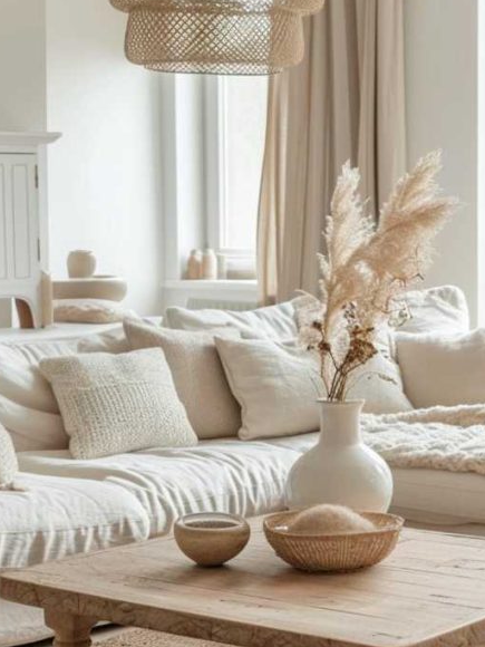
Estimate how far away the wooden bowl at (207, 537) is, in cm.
340.0
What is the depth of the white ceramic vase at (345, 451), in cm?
360.0
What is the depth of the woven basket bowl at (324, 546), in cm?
333.8
